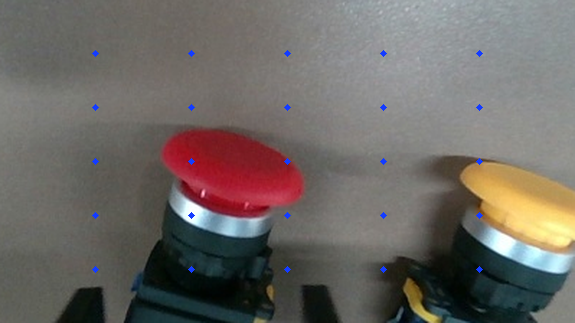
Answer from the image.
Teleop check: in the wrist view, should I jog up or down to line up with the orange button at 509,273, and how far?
up 0.019 m
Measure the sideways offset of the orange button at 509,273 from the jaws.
right 0.081 m
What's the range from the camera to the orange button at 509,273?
0.144 m
